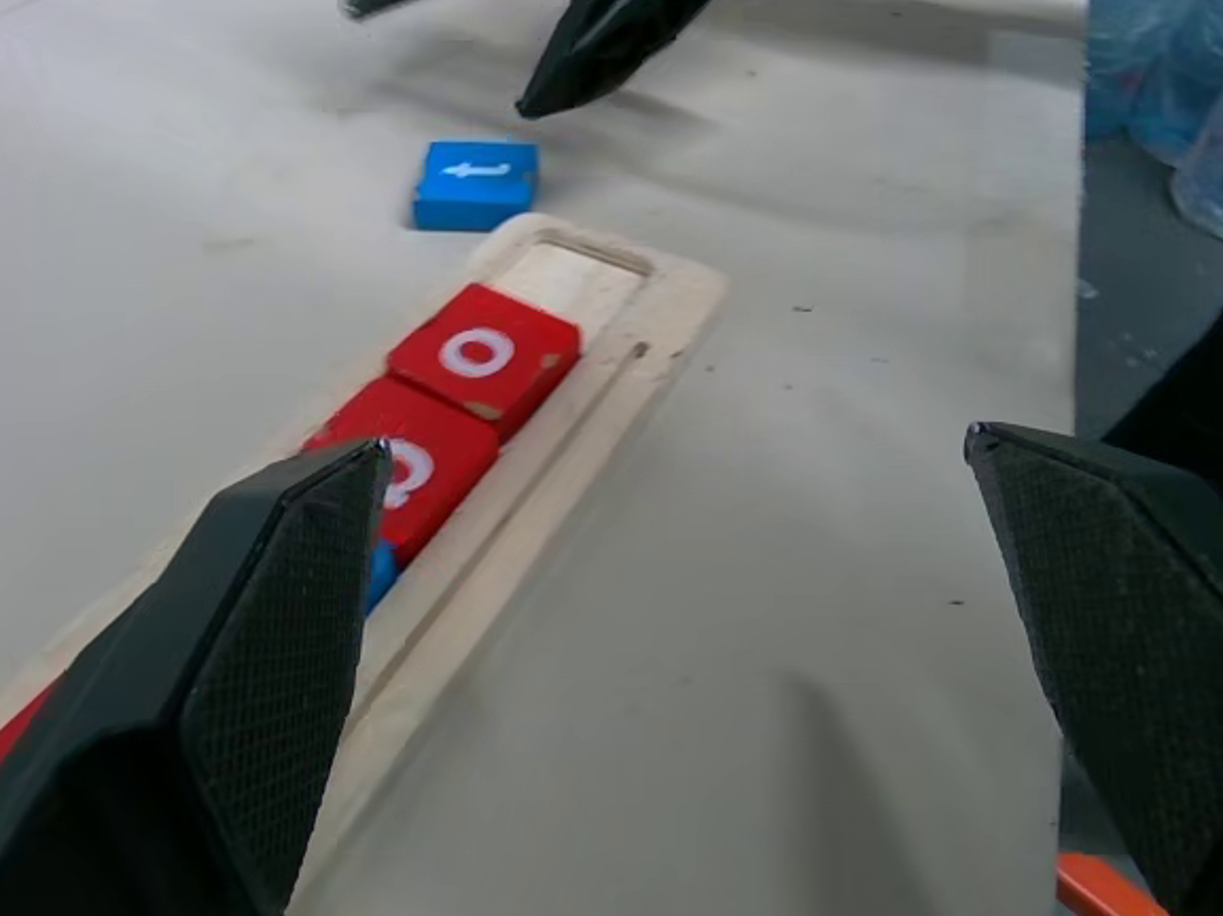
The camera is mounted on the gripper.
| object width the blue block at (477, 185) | 3 cm |
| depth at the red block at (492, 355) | 17 cm |
